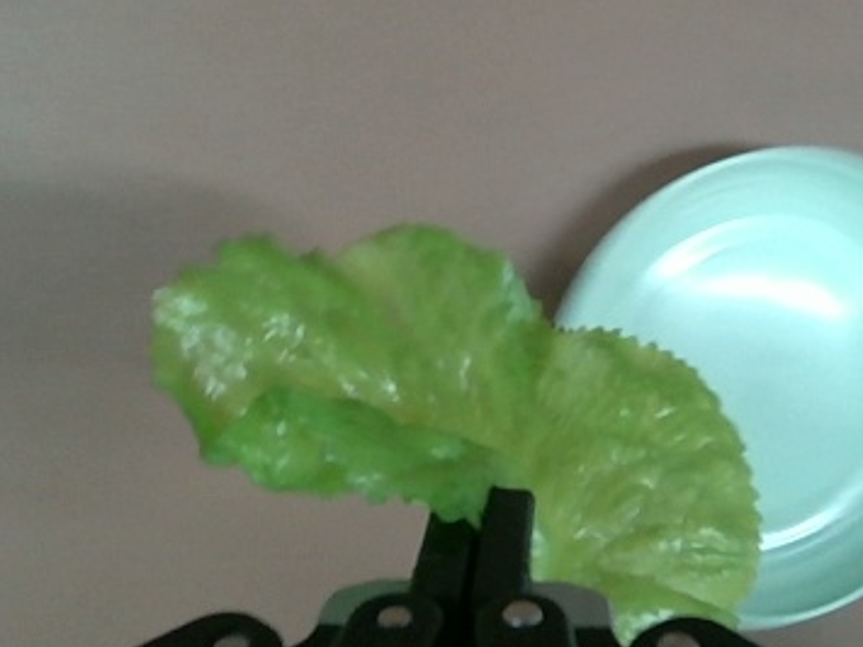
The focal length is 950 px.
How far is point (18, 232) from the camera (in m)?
0.34
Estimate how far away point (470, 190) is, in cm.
37.6
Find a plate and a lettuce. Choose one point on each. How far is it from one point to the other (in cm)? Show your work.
Plate: at (820, 290), depth: about 40.6 cm
Lettuce: at (395, 368), depth: about 19.2 cm
Gap in the image plane: about 15.0 cm
Depth gap = 40.6 - 19.2 = 21.4 cm
Distance = sqrt(gap in the image plane^2 + depth gap^2) = sqrt(15.0^2 + 21.4^2) = 26.1 cm
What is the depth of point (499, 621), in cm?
11.8
